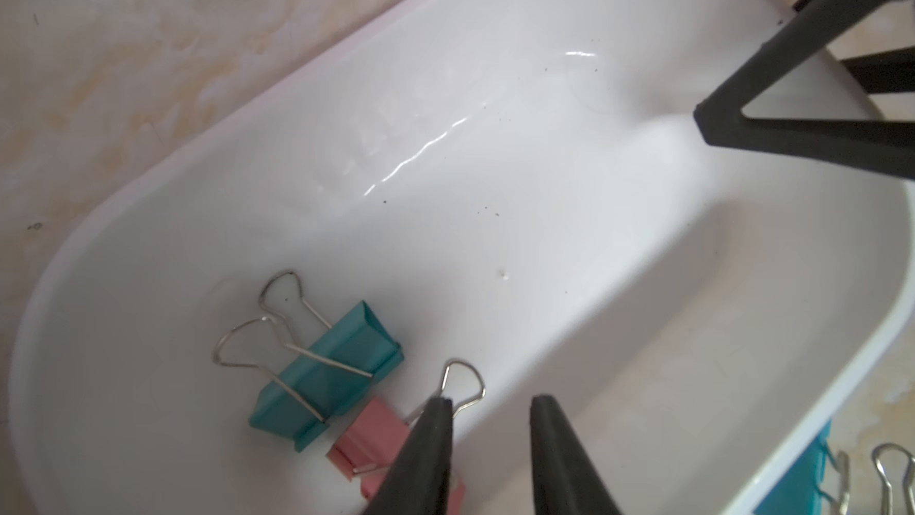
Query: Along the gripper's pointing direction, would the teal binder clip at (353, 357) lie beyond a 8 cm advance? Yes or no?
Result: No
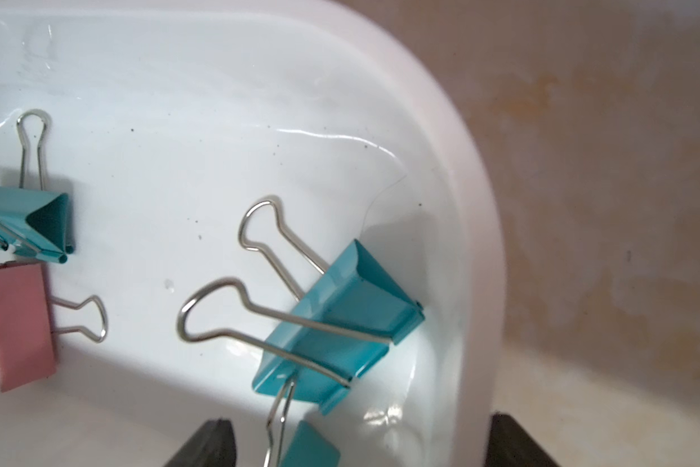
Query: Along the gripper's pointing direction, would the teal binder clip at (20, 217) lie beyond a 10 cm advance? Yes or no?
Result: No
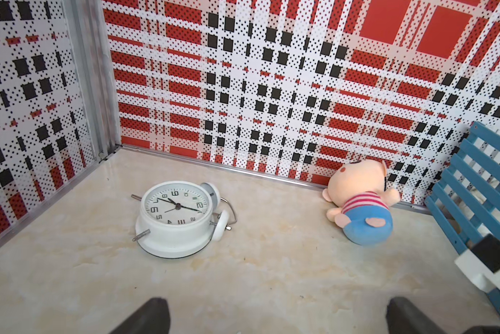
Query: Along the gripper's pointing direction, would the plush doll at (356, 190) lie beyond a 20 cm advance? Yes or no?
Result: Yes
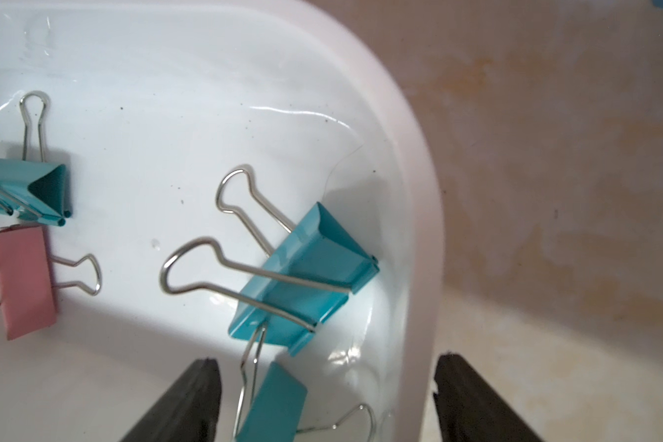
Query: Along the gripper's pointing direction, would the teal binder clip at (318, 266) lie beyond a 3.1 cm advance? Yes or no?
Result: Yes
